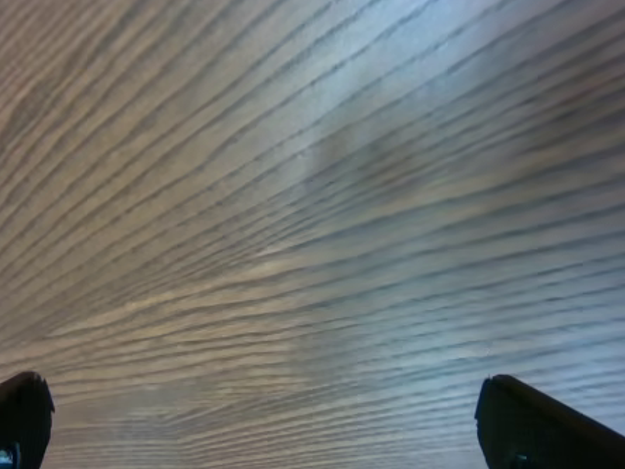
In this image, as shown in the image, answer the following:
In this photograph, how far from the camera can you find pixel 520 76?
14.9 centimetres

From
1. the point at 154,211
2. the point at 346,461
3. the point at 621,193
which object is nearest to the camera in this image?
the point at 621,193

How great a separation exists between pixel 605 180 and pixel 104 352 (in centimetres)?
26.5

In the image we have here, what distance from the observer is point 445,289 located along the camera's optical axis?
0.183 m

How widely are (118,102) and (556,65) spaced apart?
0.557 feet

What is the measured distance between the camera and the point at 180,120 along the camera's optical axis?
0.192 meters

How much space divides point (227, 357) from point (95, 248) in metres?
0.093

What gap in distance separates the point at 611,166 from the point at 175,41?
0.528 feet

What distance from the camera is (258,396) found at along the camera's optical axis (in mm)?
239

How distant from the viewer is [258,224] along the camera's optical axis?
0.654 feet

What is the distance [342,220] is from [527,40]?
0.086 metres

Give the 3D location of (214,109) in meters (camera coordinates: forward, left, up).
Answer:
(0.185, 0.041, 0.052)

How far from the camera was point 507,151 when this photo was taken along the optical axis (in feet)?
0.518

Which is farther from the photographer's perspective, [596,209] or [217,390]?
[217,390]

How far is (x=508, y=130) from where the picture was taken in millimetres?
155

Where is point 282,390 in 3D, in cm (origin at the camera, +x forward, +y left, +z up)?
(23.2, 1.6, -7.9)

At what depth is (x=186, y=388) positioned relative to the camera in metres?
0.256

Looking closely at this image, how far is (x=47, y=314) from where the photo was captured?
0.901 ft

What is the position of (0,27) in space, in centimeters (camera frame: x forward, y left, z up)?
(20.3, 15.1, 10.0)

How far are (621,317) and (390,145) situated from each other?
0.321ft

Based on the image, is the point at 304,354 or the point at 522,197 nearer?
the point at 522,197

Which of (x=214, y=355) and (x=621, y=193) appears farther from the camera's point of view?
(x=214, y=355)

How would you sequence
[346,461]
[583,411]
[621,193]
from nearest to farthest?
[621,193] < [583,411] < [346,461]
